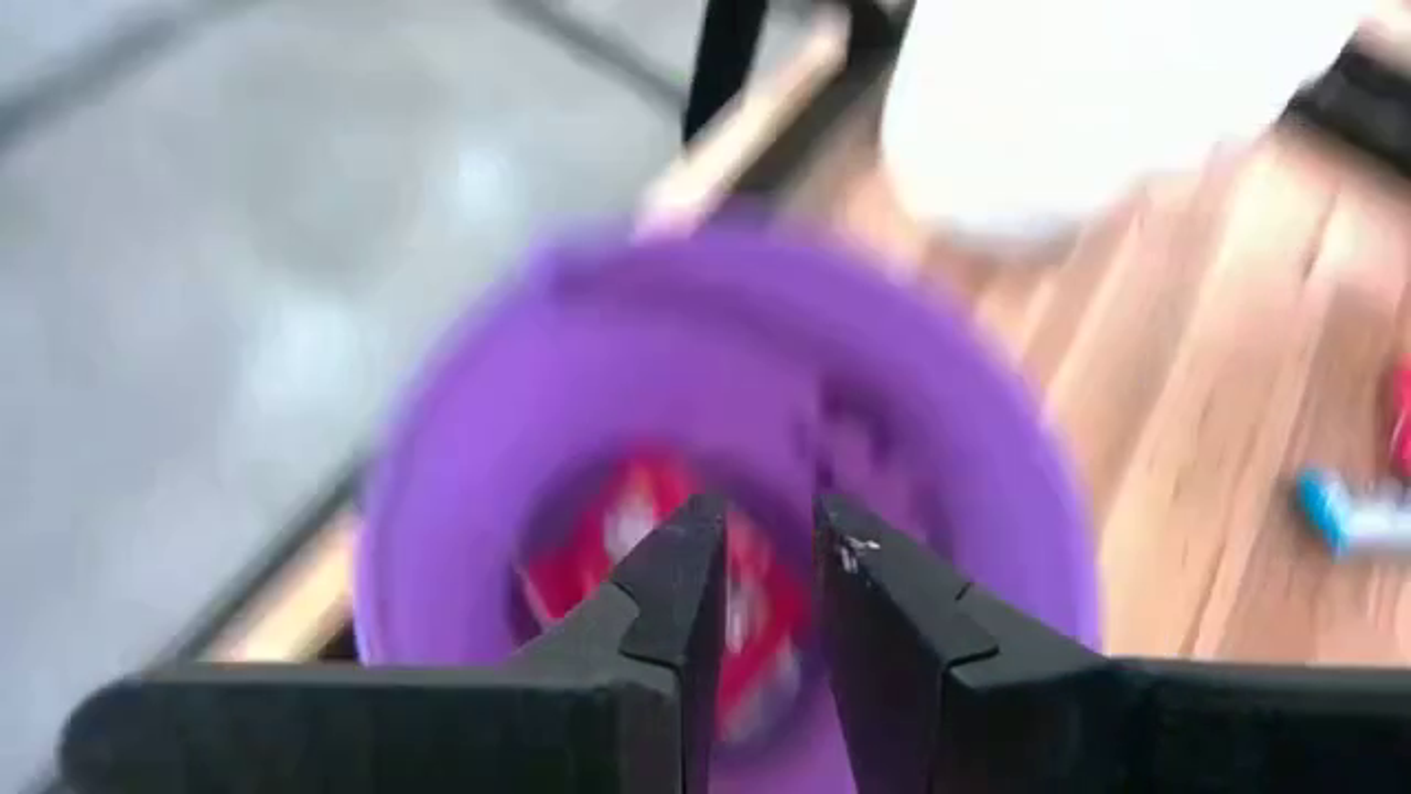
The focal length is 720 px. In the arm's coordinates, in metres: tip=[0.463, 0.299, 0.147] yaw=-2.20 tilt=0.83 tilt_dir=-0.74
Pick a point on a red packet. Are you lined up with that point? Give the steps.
Red packet: pixel (766, 596)
Spot straight below the gripper: (691, 660)
Offset right in the image ≈ 0.022 m
Offset up in the image ≈ 0.019 m
Image right, in the arm's axes = (cos(yaw), sin(yaw)) = (cos(-2.20), sin(-2.20)) = (-0.589, -0.808)
Image up, in the arm's axes = (-sin(yaw), cos(yaw)) = (0.808, -0.589)
Move = offset right × image right + offset up × image up = 0.022 × (-0.589, -0.808) + 0.019 × (0.808, -0.589) = (0.002, -0.029) m
Goal = tip + move = (0.463, 0.299) + (0.002, -0.029) = (0.465, 0.270) m
Length of the move = √(0.002² + (-0.029)²) = 0.029 m
Lined up (within 0.02 m)? 0.029 ≥ 0.02, so no
